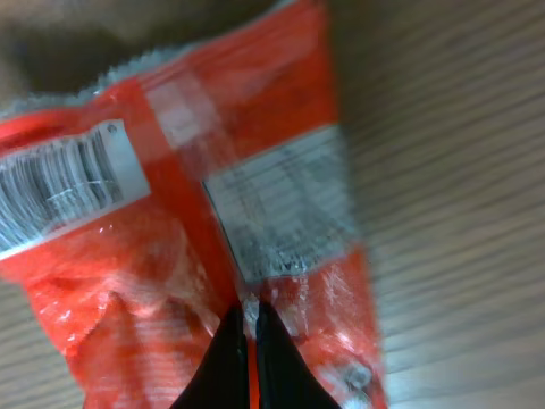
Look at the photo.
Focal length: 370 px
Input: What's the range from the camera to the point at x=215, y=214? A rough figure will do.
Output: Approx. 113 millimeters
Input: Give the 3D distance separating the point at x=215, y=214 and the point at x=529, y=375. A rough figure will do.
Output: Approx. 126 millimeters
Input: Work out whether the point at x=109, y=42 or the point at x=529, y=375 is the more distant one.
Output: The point at x=529, y=375
Input: If I drew a straight line from the point at x=109, y=42 to the point at x=65, y=76, how long would it be? A rough figure will do.
Output: Approx. 18 millimeters
Input: How long would a straight line from the point at x=172, y=58 to the point at x=357, y=188 be? A rough figure will do.
Output: Approx. 68 millimeters
Input: What's the distance from my viewpoint to the point at x=172, y=58? A rough figure will do.
Output: Approx. 103 millimeters
Input: Give me the range from the camera to the point at x=132, y=105. A rough figure will do.
Output: Approx. 104 millimeters
